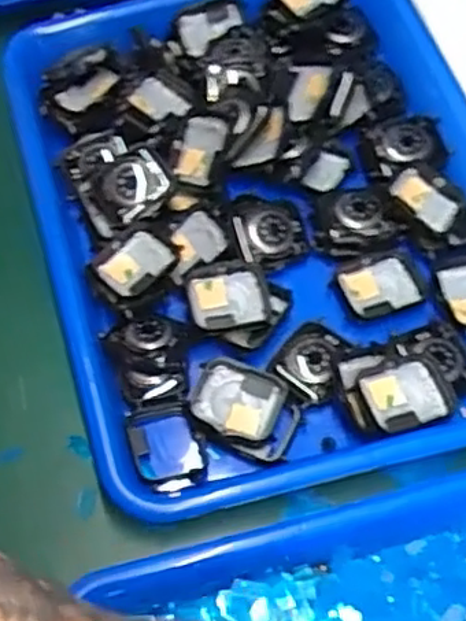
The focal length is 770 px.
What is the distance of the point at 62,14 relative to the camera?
0.523 metres

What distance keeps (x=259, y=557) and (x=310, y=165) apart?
0.232m

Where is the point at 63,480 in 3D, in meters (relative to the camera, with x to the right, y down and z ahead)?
(-0.089, 0.089, 0.392)

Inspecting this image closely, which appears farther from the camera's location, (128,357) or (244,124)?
(244,124)

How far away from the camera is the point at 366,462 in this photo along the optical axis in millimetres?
372

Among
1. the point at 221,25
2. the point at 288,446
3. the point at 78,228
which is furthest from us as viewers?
the point at 221,25

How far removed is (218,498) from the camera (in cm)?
35.8

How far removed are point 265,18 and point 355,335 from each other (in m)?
0.223

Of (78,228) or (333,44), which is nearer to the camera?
(78,228)

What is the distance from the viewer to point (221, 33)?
20.53 inches

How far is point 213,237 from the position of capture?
445 mm

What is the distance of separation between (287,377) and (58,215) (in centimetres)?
17.0

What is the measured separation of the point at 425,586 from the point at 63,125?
1.088 feet

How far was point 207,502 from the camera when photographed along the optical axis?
35.7 centimetres

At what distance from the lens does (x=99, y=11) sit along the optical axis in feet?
1.741

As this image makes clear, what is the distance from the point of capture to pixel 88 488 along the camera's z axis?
38.9 centimetres

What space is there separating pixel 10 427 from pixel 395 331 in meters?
0.213

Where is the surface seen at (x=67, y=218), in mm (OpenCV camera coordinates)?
(-99, -53, 466)

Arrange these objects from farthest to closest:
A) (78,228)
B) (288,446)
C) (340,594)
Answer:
1. (78,228)
2. (288,446)
3. (340,594)

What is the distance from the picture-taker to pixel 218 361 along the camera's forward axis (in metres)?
0.399

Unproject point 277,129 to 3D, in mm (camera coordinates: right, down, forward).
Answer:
(23, -99, 474)

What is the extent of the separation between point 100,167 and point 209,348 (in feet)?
0.421
